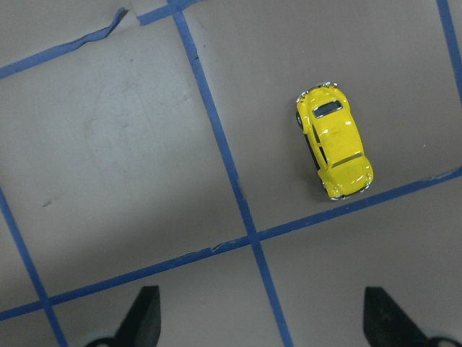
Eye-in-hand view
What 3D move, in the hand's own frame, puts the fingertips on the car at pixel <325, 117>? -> It's 7.1 cm right, 9.4 cm up and 15.1 cm forward.
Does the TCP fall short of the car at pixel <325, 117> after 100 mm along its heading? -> Yes.
